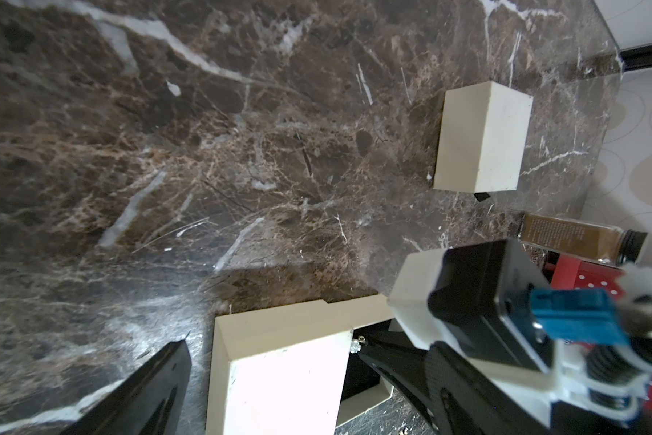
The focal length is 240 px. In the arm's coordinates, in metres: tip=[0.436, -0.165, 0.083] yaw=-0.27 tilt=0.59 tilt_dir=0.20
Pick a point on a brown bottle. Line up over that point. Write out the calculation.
Brown bottle: at (574, 240)
Spot straight below the gripper: (249, 282)
Error right in the image ~ 0.397 m
Error up in the image ~ -0.023 m (measured in the arm's xy plane; from this camera angle, the point appears above the landing spot)
Image right, in the arm's axes = (cos(yaw), sin(yaw)) = (cos(-0.27), sin(-0.27)) = (0.964, -0.267)
Image up, in the arm's axes = (-sin(yaw), cos(yaw)) = (0.267, 0.964)
Move = error right * image right + error up * image up = 0.397 * (0.964, -0.267) + (-0.023) * (0.267, 0.964) = (0.377, -0.128) m
Goal = tip + move = (0.436, -0.165) + (0.377, -0.128) = (0.813, -0.293) m
Length of the move = sqrt(0.377**2 + (-0.128)**2) = 0.398 m
Lined up already (within 0.02 m)? 0.398 >= 0.02, so no
